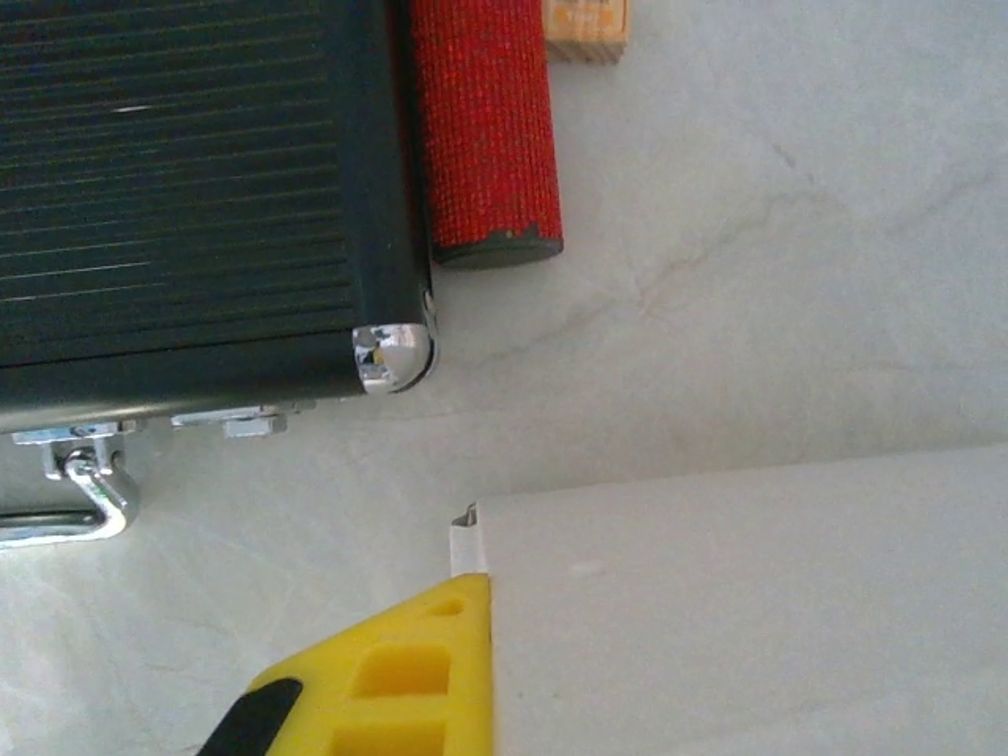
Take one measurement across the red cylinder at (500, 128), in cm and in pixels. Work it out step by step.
Real size ≈ 3.7 cm
Edges: (423, 136), (553, 124)
Size in the image = sqrt((553 - 423)^2 + (136 - 124)^2) = 131 px
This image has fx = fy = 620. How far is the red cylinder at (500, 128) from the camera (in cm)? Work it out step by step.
Depth = focal length * real size / size in the image = 620 * 3.7 / 131 = 17.5 cm
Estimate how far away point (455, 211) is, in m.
0.168
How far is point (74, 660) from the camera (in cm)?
20.2
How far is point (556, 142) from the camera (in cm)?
20.2
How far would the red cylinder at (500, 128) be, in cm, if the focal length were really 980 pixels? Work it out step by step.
Depth = focal length * real size / size in the image = 980 * 3.7 / 131 = 27.7 cm
